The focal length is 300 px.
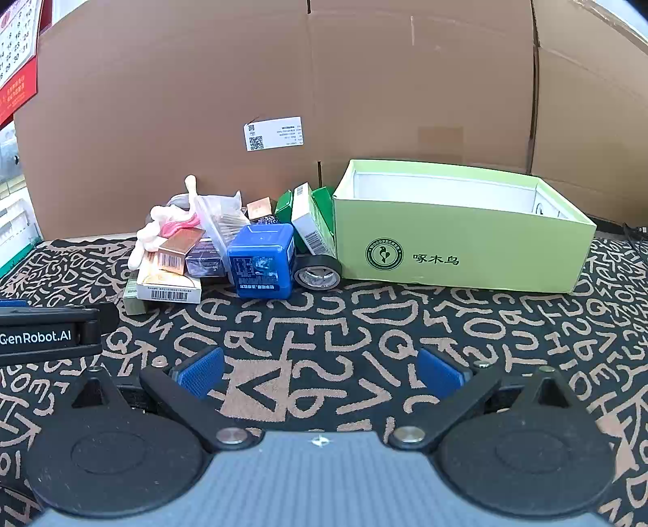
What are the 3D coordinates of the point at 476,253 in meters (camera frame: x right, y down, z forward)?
(0.152, -0.023, 0.267)

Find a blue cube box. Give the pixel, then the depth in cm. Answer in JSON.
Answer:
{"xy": [261, 260], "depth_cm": 26.7}

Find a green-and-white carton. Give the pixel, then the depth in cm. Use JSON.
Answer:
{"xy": [310, 221], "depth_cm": 30.5}

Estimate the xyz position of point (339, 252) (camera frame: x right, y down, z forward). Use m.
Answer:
(0.019, -0.024, 0.302)

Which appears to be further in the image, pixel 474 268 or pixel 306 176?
pixel 306 176

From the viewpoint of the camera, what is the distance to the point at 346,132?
1.249ft

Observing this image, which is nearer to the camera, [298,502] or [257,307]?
[298,502]

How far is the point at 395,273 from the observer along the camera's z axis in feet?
0.985

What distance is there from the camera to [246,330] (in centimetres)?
25.8

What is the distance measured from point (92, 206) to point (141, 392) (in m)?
0.561

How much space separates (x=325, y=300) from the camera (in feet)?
0.945

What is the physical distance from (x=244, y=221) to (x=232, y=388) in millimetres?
184

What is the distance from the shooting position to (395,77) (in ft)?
1.090

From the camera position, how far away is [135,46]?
0.297 m

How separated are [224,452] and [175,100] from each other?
464mm

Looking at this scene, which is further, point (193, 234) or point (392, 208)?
point (193, 234)

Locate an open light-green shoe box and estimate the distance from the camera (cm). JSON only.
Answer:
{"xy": [458, 243], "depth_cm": 26.7}

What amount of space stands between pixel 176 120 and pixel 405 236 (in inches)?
14.35

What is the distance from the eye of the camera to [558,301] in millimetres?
257

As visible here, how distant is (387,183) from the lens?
39.9 centimetres
